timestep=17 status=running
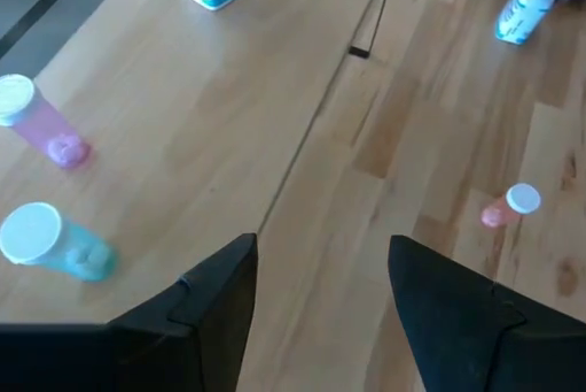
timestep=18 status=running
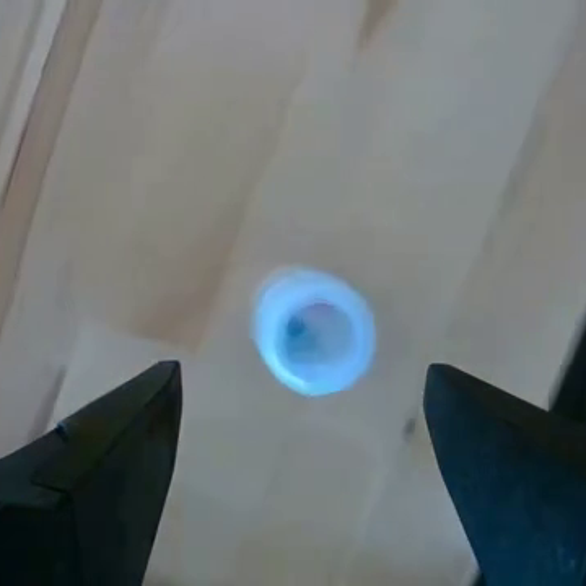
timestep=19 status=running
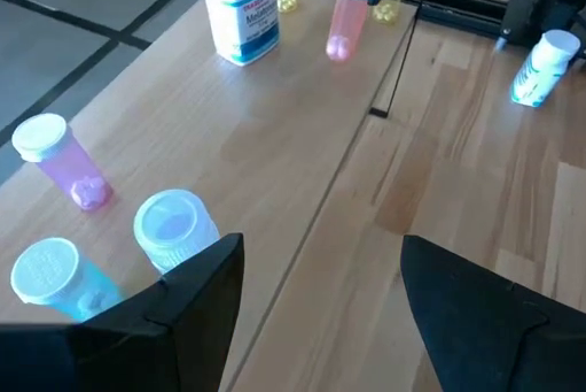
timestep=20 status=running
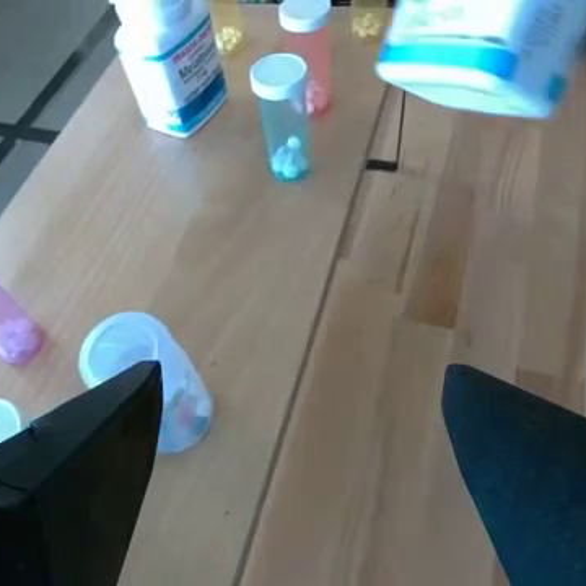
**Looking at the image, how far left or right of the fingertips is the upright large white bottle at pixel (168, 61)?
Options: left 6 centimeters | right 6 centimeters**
left 6 centimeters

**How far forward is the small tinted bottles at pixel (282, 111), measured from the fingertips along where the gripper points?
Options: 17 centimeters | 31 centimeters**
17 centimeters

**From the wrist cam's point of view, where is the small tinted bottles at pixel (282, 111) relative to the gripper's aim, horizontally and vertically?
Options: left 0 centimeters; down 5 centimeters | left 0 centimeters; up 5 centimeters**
left 0 centimeters; up 5 centimeters

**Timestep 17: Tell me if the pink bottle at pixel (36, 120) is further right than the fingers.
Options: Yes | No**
No

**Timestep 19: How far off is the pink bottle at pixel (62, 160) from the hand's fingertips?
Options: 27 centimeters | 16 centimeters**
16 centimeters

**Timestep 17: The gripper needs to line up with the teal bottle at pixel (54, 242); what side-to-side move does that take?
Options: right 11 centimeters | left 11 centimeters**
left 11 centimeters

